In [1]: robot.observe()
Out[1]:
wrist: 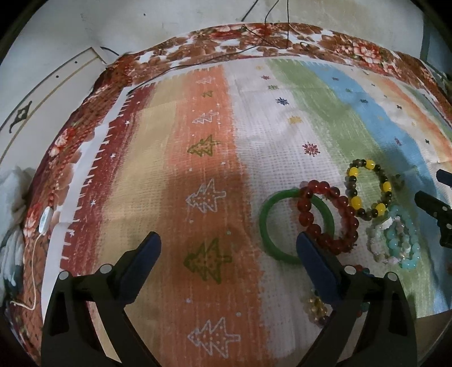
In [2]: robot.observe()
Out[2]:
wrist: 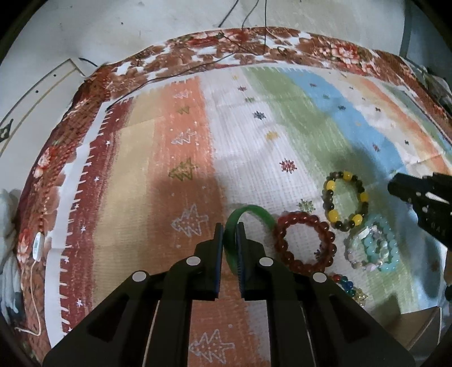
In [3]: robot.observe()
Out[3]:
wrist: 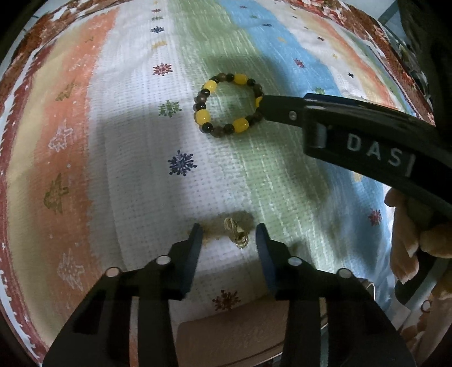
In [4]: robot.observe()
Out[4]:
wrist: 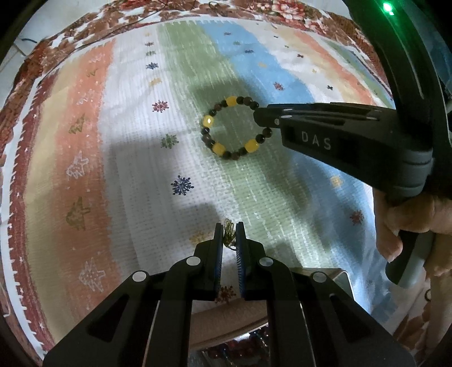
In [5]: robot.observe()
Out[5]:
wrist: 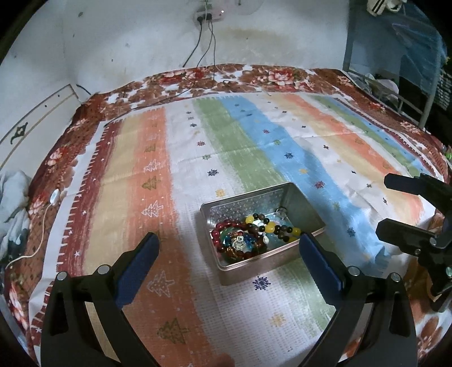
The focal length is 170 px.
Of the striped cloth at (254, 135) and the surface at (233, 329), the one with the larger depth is the striped cloth at (254, 135).
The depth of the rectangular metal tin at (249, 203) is 25 centimetres.
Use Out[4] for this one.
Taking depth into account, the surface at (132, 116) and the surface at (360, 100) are 50 centimetres apart.
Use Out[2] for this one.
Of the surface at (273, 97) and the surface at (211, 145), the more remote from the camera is the surface at (273, 97).
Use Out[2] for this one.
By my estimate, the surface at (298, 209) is 18 centimetres from the camera.
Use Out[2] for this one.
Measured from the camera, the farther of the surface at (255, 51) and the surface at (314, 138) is the surface at (255, 51).
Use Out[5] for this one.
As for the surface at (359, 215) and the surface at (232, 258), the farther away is the surface at (359, 215).
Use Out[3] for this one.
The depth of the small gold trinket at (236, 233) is 13 centimetres.
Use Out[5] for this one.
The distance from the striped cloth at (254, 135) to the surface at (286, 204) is 26 centimetres.
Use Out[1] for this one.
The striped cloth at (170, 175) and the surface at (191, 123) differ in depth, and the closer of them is the striped cloth at (170, 175).
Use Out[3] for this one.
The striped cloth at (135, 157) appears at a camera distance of 13 centimetres.
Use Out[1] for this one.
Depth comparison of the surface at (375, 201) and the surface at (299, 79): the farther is the surface at (299, 79).
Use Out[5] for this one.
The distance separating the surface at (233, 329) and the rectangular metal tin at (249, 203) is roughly 18 centimetres.
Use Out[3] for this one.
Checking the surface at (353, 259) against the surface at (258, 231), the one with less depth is the surface at (258, 231).
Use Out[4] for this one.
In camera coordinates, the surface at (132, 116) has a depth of 19 centimetres.
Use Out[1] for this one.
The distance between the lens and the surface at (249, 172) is 19 centimetres.
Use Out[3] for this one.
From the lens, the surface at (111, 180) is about 12 centimetres away.
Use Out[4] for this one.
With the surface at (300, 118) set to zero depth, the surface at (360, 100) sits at 22 centimetres.
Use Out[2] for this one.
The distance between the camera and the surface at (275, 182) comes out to 20 centimetres.
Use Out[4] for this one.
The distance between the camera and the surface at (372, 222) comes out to 19 centimetres.
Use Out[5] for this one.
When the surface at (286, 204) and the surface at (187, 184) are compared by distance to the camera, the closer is the surface at (286, 204).
